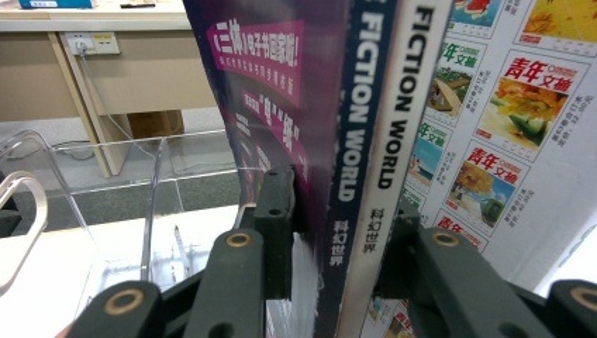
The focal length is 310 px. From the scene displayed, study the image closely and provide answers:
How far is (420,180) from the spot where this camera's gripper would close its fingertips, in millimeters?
67

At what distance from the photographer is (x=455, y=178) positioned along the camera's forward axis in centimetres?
13.8

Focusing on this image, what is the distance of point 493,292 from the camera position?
5.6 centimetres

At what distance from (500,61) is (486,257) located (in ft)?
0.263

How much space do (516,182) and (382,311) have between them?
12.2 cm

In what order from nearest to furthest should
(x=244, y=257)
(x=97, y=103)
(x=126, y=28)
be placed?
(x=244, y=257)
(x=126, y=28)
(x=97, y=103)

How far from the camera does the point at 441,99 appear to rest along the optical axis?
137mm

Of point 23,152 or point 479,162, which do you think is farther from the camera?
point 23,152

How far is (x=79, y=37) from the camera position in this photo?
118.5 cm

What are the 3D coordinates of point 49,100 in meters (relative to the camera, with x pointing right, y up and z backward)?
(-1.062, 0.294, -1.296)

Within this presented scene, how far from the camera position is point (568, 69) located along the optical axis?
9.7 cm

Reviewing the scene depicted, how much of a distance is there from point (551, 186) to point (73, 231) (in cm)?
39.6

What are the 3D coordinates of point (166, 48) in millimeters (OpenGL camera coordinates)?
(-556, 511, -1286)

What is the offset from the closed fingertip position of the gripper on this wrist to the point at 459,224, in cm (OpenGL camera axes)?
(6.4, -1.8, -2.6)

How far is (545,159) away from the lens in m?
0.106

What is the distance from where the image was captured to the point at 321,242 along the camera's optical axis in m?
0.068

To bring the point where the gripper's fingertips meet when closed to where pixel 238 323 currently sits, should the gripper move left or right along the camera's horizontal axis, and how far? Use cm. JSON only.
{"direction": "left", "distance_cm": 1.9}

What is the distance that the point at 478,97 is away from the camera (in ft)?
0.404

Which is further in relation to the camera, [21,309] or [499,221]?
[21,309]

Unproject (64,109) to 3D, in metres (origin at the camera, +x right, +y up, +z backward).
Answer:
(-1.027, 0.264, -1.329)

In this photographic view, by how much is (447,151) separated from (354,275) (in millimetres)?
92

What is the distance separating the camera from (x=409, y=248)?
7.8 cm

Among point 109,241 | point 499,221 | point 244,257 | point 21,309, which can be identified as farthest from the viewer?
point 109,241

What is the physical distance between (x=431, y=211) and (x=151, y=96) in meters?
1.477

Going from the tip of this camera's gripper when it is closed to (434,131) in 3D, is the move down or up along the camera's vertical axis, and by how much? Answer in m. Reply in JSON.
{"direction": "up", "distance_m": 0.025}

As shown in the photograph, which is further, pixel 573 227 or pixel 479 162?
pixel 479 162

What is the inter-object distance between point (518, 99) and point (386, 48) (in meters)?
0.093
